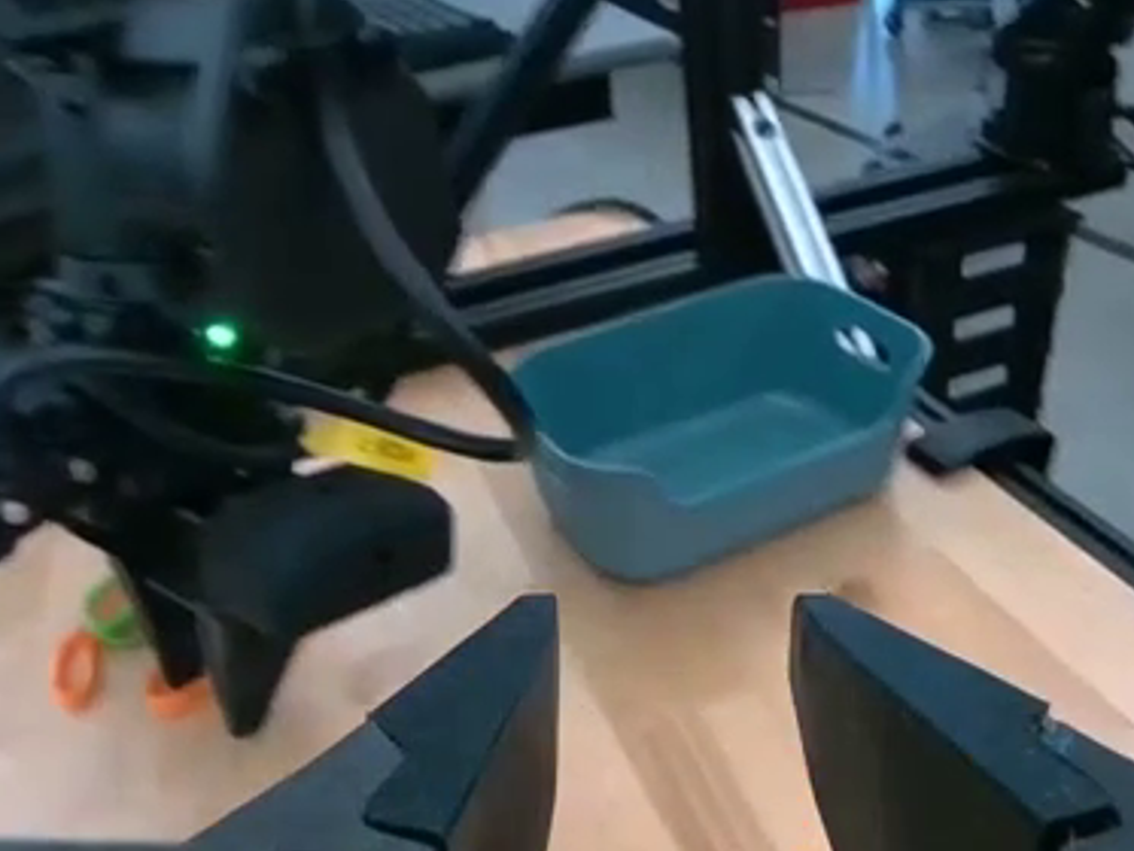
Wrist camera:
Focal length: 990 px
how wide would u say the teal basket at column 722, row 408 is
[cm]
15.8
